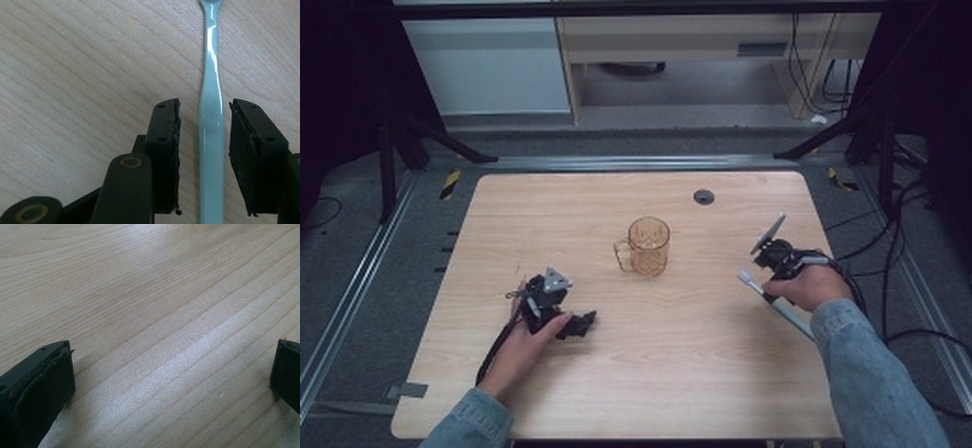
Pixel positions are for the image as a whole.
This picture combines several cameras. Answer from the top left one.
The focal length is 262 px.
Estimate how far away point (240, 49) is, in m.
0.13
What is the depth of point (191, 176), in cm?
14.0
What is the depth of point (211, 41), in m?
0.13
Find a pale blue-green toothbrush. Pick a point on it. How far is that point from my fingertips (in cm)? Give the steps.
Where the fingertips would meet: at (203, 119), depth ≈ 11.2 cm
Pale blue-green toothbrush: at (211, 81), depth ≈ 13.0 cm
Ahead = object depth - fingertip depth = 13.0 - 11.2 = 1.8 cm
Right of the fingertips ≈ 0.5 cm
Down from the fingertips ≈ -1.8 cm
Distance = √(ahead² + right² + down²) = √(1.8² + 0.5² + (-1.8)²) = 2.6 cm
